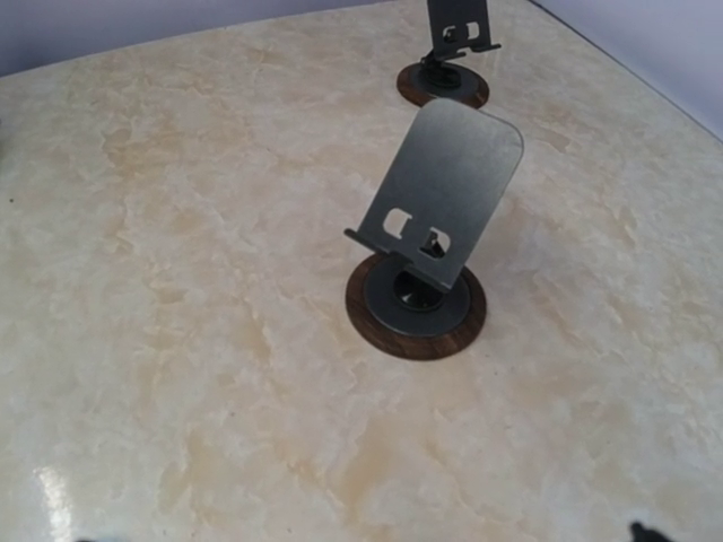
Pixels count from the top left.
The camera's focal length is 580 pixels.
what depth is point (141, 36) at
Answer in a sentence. The camera is separated from point (141, 36) by 652 mm.
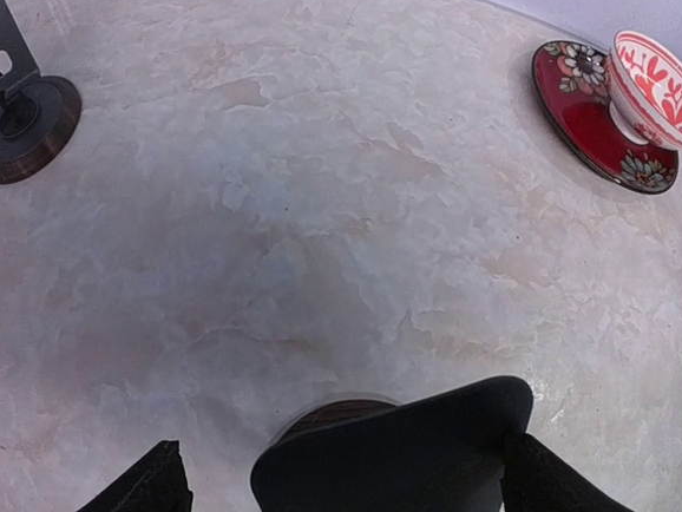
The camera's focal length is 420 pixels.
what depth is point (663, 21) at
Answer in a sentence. The camera is separated from point (663, 21) by 306 mm.
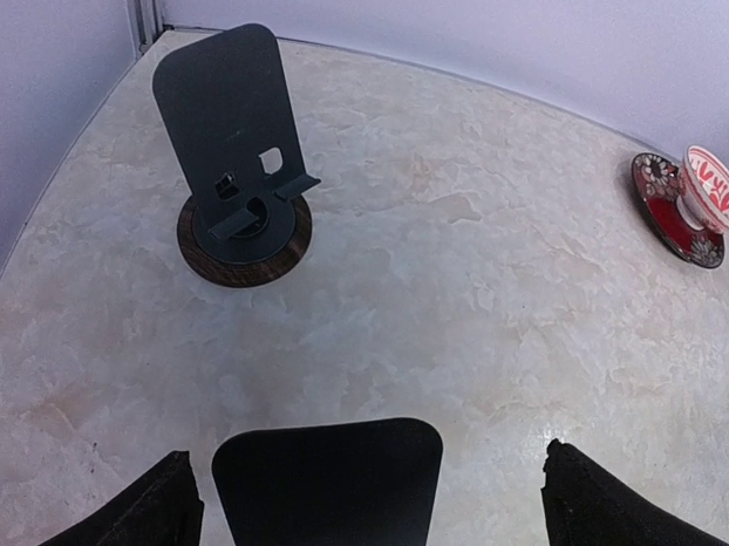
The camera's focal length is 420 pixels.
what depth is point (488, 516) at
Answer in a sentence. The camera is separated from point (488, 516) by 213 mm.
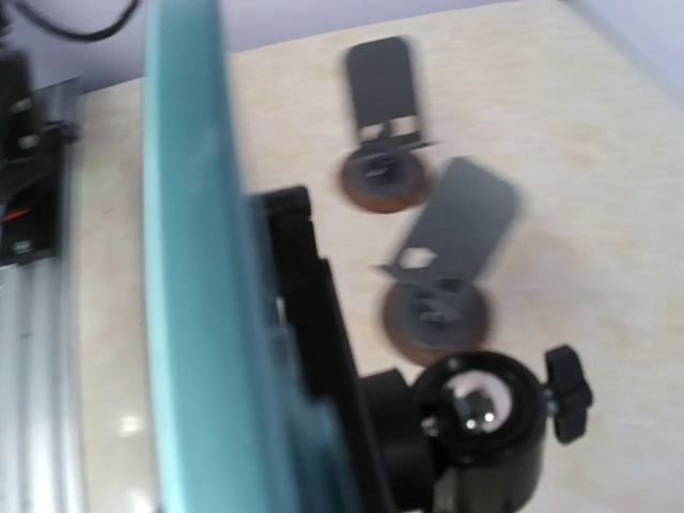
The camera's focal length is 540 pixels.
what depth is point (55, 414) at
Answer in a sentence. The camera is separated from point (55, 414) by 393 mm.
